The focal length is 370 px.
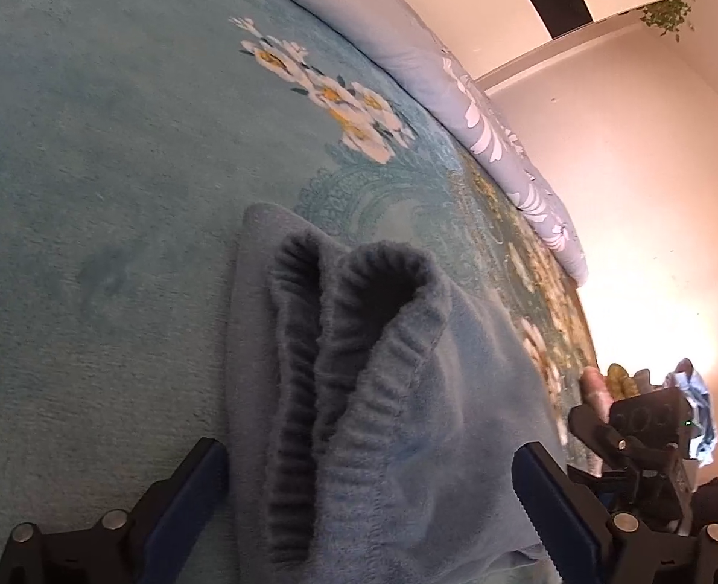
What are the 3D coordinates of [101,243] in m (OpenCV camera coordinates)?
(-0.090, -0.020, 0.107)

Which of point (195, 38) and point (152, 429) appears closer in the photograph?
point (152, 429)

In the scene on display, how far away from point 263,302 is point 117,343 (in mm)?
55

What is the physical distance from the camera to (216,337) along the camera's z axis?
0.13 m

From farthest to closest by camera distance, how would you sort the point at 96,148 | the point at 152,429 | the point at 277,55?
the point at 277,55
the point at 96,148
the point at 152,429

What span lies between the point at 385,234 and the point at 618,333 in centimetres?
219.8

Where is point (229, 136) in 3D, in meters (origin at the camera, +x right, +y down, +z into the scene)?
(-0.070, -0.086, 0.181)

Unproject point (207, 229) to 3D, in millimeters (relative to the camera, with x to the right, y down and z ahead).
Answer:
(-64, -28, 147)

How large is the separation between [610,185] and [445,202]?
8.079 ft

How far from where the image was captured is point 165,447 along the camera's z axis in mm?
96

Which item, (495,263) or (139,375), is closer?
(139,375)

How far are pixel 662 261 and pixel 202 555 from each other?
252.0 centimetres

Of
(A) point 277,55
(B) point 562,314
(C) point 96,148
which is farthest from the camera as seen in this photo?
(B) point 562,314

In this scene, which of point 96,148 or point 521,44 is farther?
point 521,44

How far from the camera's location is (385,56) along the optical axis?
431 millimetres

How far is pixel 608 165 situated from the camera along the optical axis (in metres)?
2.13

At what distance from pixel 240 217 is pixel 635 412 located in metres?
0.32

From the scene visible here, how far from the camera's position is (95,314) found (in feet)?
0.32

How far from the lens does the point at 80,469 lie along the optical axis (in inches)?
2.87

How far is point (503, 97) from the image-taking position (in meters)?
2.98

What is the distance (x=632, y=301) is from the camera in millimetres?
1805

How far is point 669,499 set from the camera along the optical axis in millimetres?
154

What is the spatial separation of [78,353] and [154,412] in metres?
0.03
